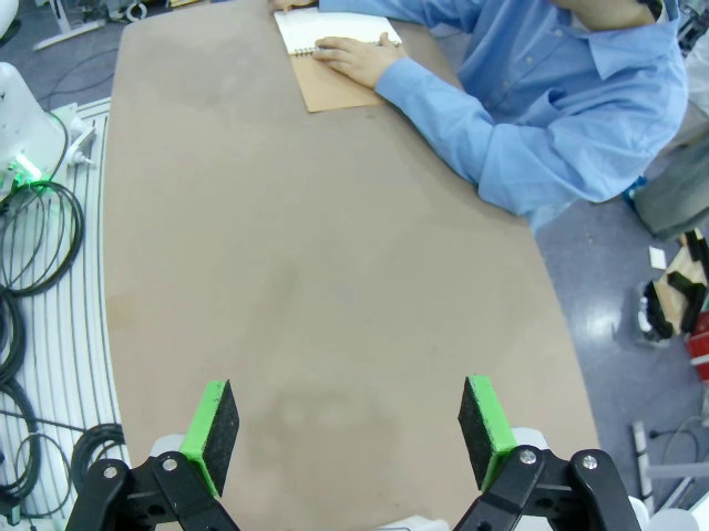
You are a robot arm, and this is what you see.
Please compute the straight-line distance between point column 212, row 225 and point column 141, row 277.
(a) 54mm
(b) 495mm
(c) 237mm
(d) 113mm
d
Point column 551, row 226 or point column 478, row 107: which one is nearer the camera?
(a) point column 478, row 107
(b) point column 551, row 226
a
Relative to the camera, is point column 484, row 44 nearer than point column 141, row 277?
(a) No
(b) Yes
a
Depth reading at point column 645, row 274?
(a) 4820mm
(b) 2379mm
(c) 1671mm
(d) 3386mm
c
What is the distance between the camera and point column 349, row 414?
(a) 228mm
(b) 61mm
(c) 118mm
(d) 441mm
d
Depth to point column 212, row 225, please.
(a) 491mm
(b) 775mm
a
